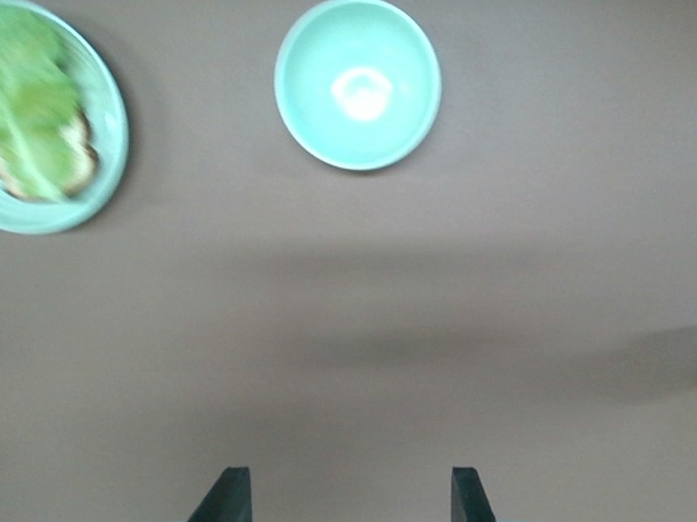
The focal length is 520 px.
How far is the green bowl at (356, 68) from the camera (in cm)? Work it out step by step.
Real size ≈ 13.6 cm
Edges: (275, 83), (440, 83)
Apparent size = 440 − 275 = 165 px
Depth = focal length × real size ÷ apparent size = 520 × 13.6 ÷ 165 = 42.9 cm
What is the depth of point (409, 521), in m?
0.58
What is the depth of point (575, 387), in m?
0.55
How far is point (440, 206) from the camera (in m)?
0.50
